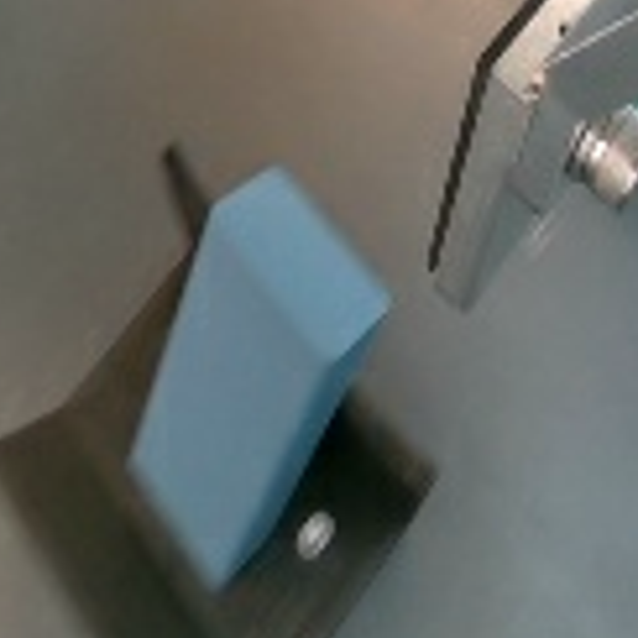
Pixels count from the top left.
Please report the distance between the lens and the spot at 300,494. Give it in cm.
Close to 31.5 cm.
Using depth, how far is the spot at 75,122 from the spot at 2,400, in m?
I get 0.098 m.
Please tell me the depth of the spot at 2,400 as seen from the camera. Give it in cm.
Looks like 33.1 cm.
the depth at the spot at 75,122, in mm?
358 mm or so.
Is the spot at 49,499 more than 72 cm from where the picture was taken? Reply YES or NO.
NO
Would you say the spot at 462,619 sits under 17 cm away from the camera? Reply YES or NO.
NO
